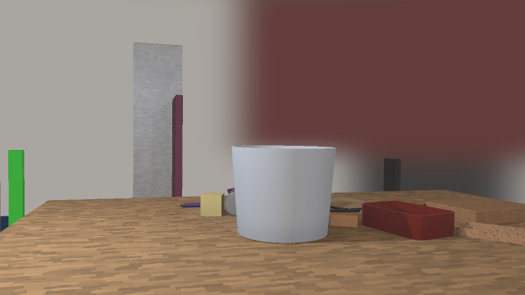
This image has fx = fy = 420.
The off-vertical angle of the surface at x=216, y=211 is 0°.
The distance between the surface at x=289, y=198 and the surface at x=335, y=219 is 17.6 cm.
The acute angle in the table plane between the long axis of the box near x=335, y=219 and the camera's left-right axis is 15°.
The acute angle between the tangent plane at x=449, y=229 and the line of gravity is 0°.
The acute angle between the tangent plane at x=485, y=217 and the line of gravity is 0°.
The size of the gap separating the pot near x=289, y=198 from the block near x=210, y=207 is 9.7 cm.
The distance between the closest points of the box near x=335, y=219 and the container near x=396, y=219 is 1.4 cm.
